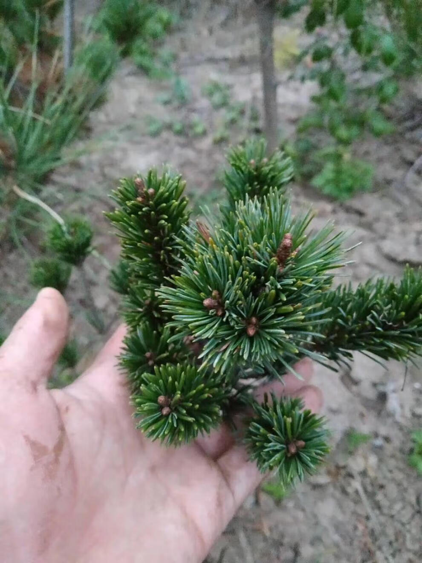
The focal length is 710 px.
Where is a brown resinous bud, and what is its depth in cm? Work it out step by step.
Pixel: (284, 251)
Opposite edges: (279, 268), (289, 232)
Size in the image = sqrt((289 - 279)**2 + (268 - 232)**2) = 37 px
Real size ~ 1.4 cm
Depth = focal length * real size / size in the image = 710 * 1.4 / 37 = 26.9 cm
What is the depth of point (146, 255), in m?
0.318
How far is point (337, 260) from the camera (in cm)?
28.0
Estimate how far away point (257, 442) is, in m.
0.337
